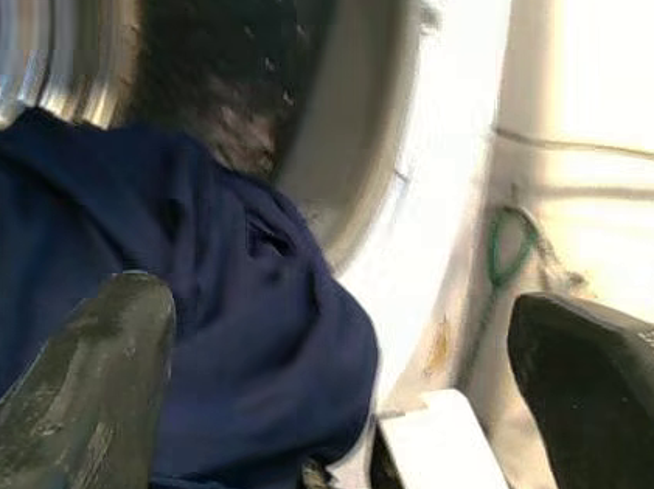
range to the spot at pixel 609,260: 49.4 centimetres
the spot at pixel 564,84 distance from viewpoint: 49.5 centimetres
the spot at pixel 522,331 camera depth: 10.1 centimetres
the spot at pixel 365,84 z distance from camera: 40.5 centimetres
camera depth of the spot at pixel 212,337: 25.3 centimetres
